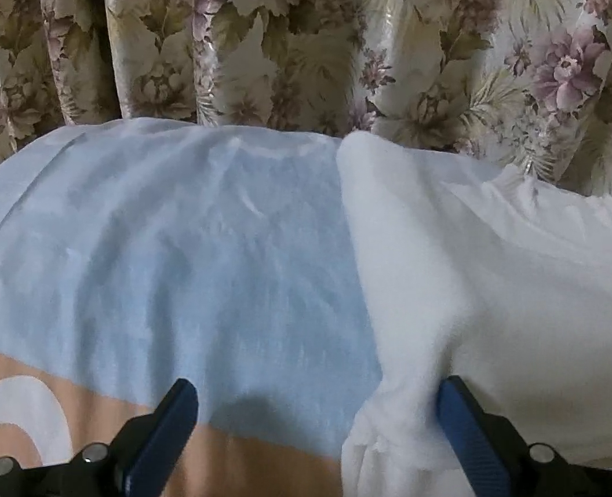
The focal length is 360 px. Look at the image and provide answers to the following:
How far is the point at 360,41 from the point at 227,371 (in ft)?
1.48

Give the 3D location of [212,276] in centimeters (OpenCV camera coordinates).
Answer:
(-4.6, 1.3, 17.2)

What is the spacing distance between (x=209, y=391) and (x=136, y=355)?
0.123ft

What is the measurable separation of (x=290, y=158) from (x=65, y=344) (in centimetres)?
19.0

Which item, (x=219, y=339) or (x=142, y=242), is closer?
(x=219, y=339)

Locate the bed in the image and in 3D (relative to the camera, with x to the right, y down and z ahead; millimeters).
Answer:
(175, 273), at (-66, 12, 171)

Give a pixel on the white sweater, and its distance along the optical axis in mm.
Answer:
(546,308), 156 mm

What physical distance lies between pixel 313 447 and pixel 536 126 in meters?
0.45

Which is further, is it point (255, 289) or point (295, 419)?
point (255, 289)

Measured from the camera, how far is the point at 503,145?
43.8cm

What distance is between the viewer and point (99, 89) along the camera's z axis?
0.44m

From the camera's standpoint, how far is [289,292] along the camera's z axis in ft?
0.55

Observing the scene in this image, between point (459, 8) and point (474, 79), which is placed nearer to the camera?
point (459, 8)

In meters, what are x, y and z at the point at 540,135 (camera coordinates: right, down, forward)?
(0.294, -0.151, 0.367)

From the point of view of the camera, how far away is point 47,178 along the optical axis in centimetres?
22.3

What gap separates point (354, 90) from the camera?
47.3cm

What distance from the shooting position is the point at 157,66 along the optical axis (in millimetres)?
453

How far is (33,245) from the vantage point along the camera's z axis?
17.8 cm

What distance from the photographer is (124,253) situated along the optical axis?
7.02 inches
